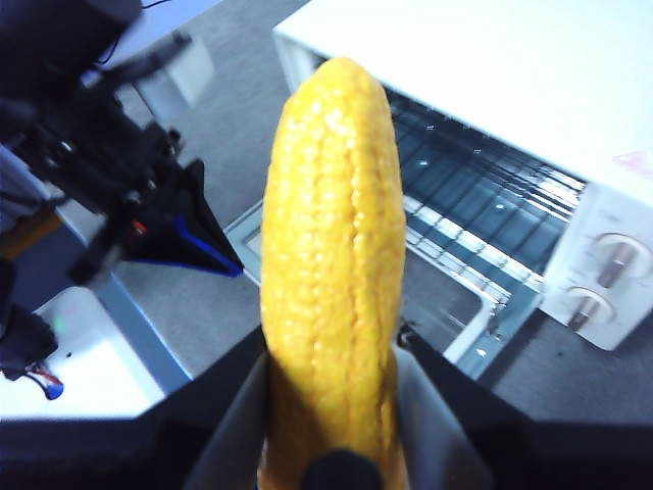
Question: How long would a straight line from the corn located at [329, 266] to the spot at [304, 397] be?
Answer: That's roughly 2.9 centimetres.

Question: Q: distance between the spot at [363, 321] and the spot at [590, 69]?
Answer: That's roughly 32.1 centimetres.

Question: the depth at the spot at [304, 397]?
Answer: The depth is 10.0 centimetres.

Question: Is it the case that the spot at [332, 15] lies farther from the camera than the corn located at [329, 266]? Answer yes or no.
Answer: yes

